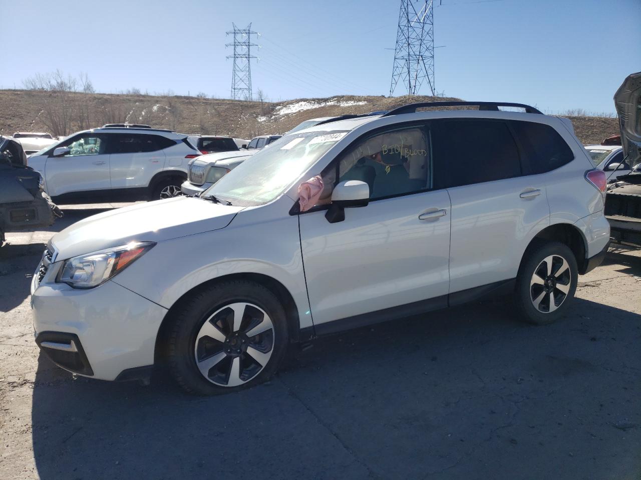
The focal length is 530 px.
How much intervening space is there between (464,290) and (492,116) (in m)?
1.58

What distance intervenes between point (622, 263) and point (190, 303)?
663cm

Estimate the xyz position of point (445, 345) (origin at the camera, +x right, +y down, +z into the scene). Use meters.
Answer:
(1.07, 0.90, 4.57)

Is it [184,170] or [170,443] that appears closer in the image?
[170,443]

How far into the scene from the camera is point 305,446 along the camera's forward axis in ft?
10.2

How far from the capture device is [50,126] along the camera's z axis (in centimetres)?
4778

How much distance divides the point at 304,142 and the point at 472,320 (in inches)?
93.1

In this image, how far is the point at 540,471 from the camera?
2.85 meters

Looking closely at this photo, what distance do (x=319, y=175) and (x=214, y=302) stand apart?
1.18 meters

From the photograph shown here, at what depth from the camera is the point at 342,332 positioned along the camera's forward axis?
170 inches

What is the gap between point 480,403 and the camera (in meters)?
3.58

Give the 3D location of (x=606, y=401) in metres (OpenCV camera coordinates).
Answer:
(1.92, 1.08, 3.59)

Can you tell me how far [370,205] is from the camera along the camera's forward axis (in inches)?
156

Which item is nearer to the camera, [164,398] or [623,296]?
[164,398]

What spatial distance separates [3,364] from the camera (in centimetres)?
421

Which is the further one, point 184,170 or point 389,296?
point 184,170

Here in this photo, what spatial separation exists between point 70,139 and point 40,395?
911 centimetres

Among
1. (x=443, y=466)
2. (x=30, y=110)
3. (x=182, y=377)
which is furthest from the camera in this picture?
(x=30, y=110)

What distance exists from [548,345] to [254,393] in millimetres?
2534

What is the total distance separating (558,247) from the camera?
4.78m

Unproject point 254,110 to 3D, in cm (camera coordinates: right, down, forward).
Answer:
(-789, -1557, 6406)

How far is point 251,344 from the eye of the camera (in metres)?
3.67

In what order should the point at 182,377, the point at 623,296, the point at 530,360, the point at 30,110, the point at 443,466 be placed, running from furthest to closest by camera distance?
the point at 30,110
the point at 623,296
the point at 530,360
the point at 182,377
the point at 443,466
